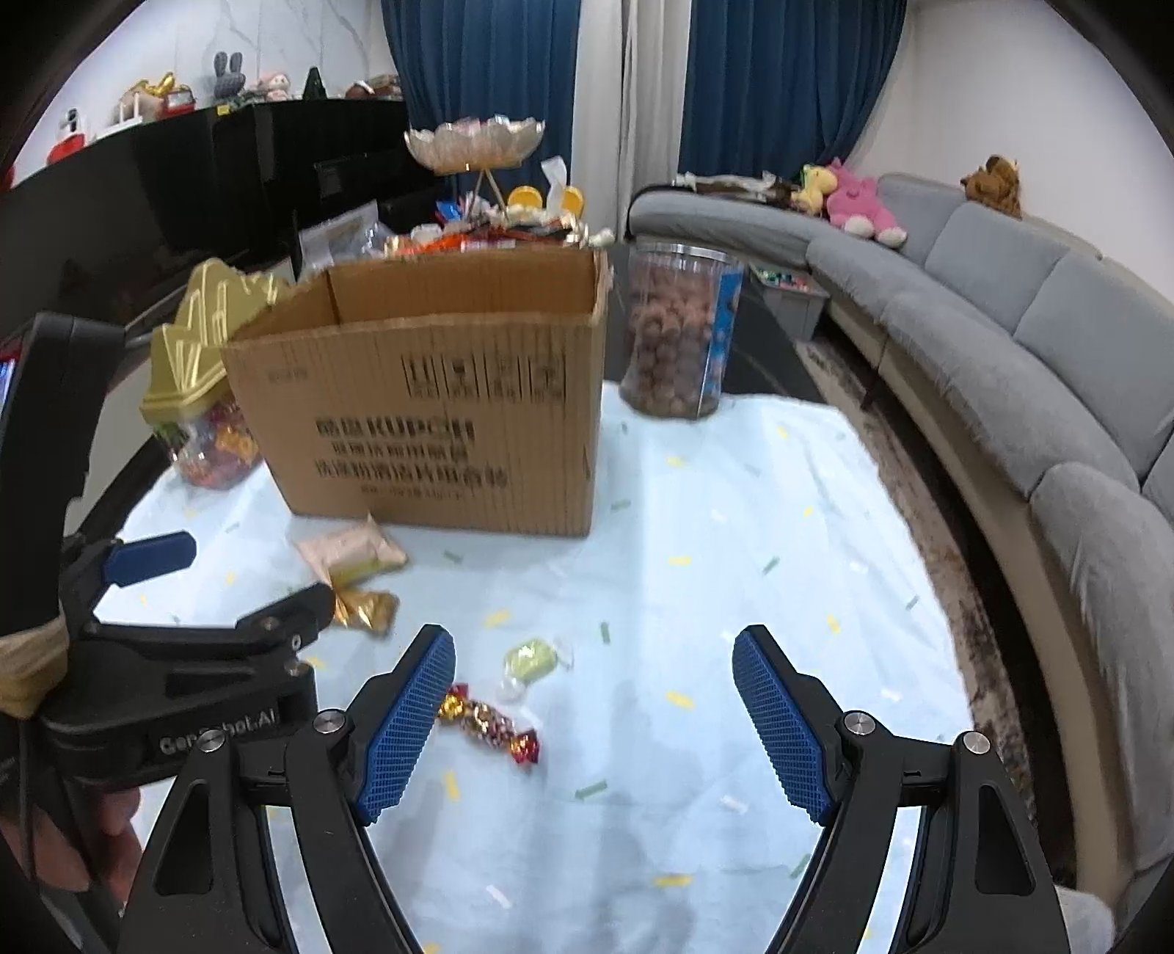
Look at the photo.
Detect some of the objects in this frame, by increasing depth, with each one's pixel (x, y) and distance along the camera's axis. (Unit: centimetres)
red gold wrapped candy: [482, 721], 19.1 cm
brown cardboard box: [463, 390], 21.3 cm
green wrapped candy: [530, 661], 22.5 cm
clear plastic jar: [684, 299], 32.5 cm
flower-shaped glass bowl: [498, 141], 42.8 cm
pink plush toy: [855, 208], 155.3 cm

